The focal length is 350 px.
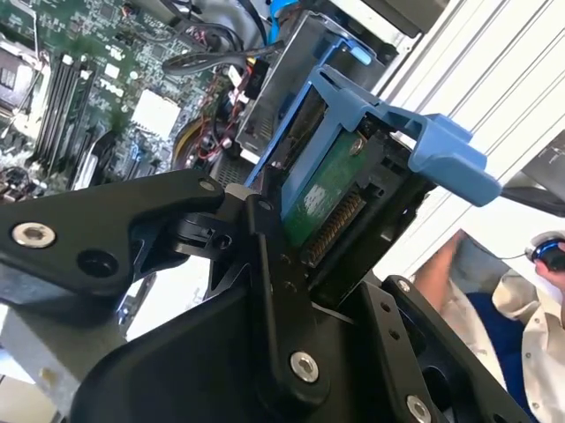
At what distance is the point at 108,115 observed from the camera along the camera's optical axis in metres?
0.41

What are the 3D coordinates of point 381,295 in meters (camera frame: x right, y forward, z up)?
(0.030, 0.103, -0.025)

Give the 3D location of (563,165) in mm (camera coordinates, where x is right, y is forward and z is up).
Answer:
(368, 451, 58)

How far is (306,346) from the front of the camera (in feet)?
0.23

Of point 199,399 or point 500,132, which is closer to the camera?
point 199,399

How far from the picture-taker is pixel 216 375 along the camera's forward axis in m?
0.06

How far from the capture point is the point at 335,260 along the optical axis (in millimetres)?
102

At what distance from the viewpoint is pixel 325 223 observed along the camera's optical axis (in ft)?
0.34

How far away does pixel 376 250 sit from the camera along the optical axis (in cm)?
9.9

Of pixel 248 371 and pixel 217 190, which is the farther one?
pixel 217 190

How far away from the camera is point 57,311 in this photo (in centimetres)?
6.3

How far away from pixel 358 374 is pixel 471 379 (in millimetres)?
31

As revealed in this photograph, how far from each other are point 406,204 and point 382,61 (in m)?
0.20

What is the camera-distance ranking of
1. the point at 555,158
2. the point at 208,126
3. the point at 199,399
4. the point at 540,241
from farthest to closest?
the point at 540,241, the point at 555,158, the point at 208,126, the point at 199,399

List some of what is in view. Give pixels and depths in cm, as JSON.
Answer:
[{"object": "disk", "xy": [332, 198], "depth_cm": 10.4}]

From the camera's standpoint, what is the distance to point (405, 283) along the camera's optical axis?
0.12 metres

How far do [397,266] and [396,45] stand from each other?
0.39 m

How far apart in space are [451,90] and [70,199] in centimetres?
44.2
